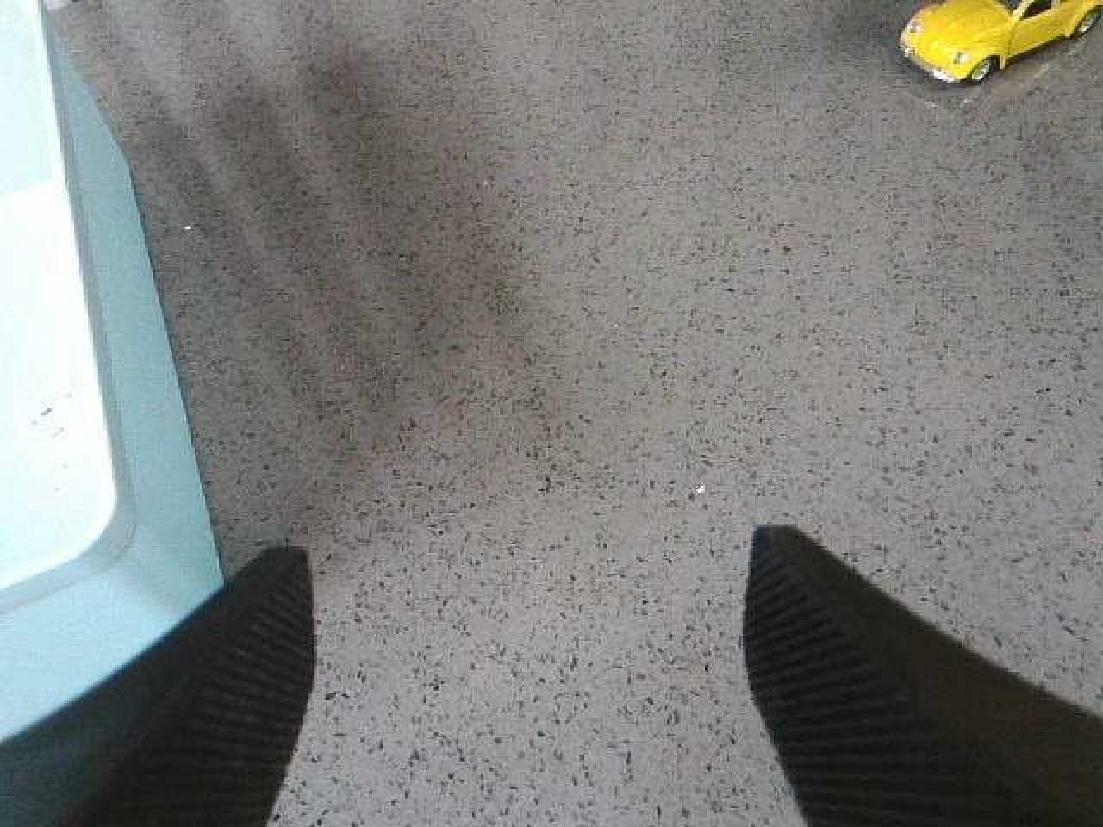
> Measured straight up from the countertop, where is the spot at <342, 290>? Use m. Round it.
0.00 meters
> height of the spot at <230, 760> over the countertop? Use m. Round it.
0.21 meters
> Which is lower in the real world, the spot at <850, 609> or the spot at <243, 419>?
the spot at <243, 419>
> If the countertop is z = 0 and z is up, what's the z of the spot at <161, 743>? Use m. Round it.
0.23 meters
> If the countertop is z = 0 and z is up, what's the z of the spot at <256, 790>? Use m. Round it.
0.20 meters
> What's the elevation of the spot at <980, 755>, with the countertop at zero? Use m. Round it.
0.23 meters
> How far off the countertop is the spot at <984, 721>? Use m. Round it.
0.22 meters
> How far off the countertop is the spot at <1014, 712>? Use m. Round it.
0.22 meters
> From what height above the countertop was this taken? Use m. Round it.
0.30 meters
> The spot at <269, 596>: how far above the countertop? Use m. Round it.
0.21 meters
